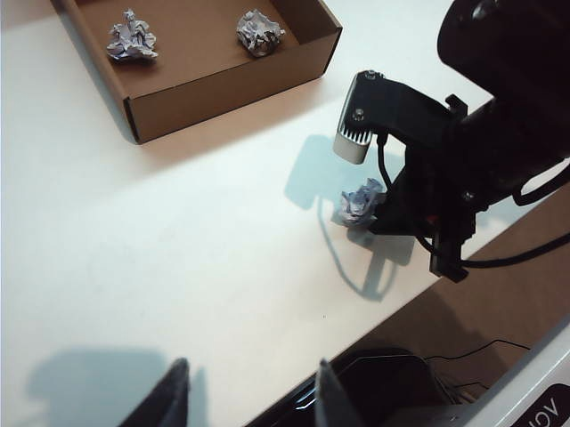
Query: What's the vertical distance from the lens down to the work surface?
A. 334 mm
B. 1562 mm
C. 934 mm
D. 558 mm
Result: A
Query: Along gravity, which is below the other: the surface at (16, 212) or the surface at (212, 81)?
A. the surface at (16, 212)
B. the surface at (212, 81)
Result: A
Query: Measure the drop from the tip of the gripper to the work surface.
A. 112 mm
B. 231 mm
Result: B
